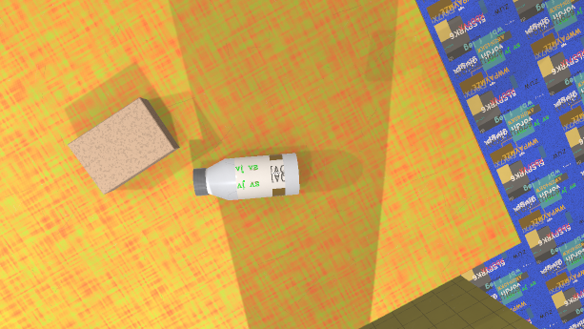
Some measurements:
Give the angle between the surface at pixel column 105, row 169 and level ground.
about 0 degrees
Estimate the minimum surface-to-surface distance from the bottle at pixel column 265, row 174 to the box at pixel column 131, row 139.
about 2.8 cm
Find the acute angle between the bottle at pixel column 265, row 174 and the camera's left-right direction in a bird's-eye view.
about 4 degrees
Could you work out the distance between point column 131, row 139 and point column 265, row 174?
about 14.2 cm
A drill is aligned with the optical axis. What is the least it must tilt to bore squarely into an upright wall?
about 83 degrees
